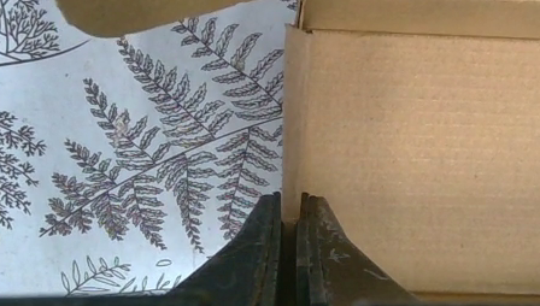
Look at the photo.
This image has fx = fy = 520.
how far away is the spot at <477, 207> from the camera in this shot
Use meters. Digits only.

0.173

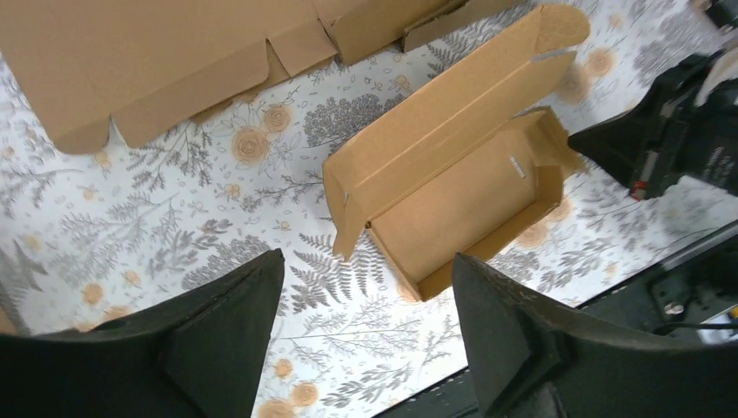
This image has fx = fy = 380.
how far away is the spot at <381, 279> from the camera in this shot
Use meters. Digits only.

0.421

